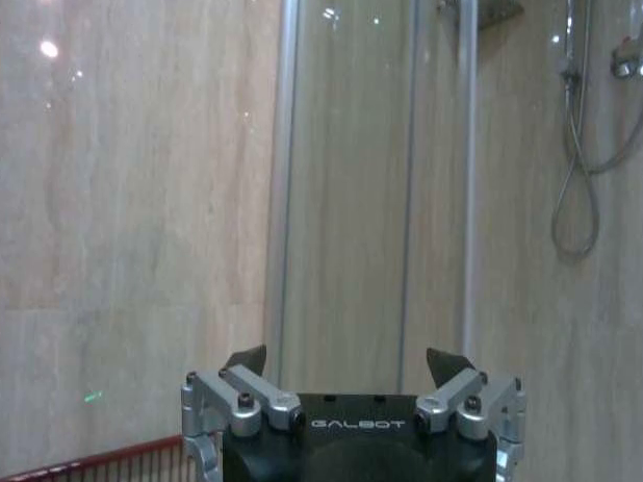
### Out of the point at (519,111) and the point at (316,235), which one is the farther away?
the point at (519,111)

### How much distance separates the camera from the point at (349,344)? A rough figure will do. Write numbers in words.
sixty-four centimetres

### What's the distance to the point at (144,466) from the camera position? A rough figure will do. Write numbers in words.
sixty-eight centimetres

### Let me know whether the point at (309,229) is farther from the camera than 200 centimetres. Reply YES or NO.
NO

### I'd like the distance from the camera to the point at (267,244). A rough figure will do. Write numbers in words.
eighty-four centimetres

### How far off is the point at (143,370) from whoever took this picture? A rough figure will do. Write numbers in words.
sixty-nine centimetres

